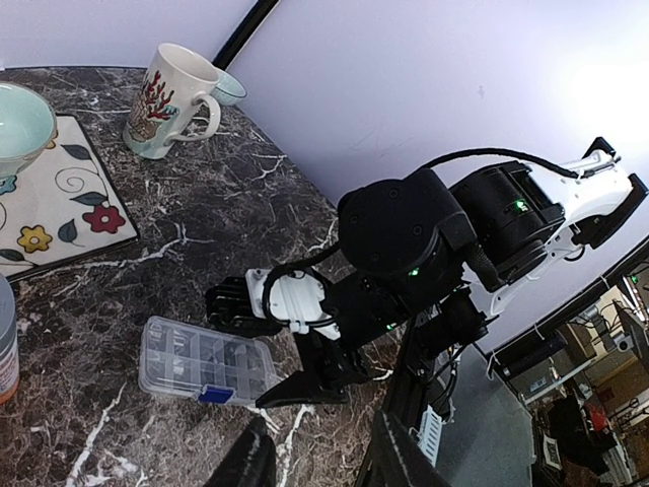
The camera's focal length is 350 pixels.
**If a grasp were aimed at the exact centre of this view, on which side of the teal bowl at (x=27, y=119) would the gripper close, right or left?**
right

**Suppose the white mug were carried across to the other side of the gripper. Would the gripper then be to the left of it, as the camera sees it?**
yes

